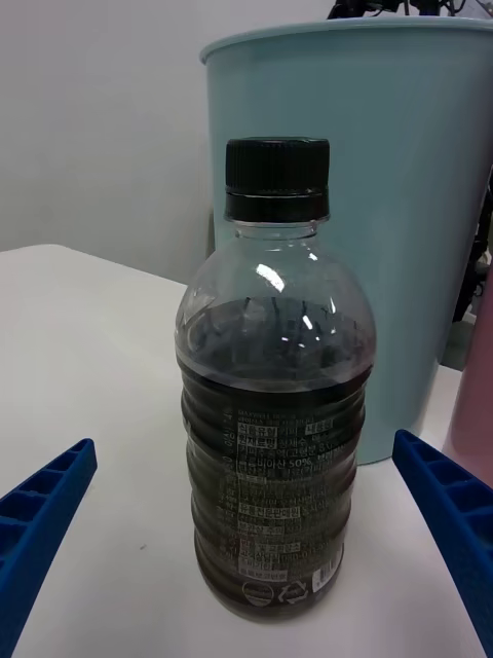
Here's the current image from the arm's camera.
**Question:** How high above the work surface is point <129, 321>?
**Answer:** 0.000 m

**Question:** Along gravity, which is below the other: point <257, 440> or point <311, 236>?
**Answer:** point <257, 440>

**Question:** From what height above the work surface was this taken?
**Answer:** 0.183 m

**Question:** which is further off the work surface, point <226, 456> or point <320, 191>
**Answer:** point <320, 191>

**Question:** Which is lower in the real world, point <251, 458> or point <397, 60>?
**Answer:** point <251, 458>

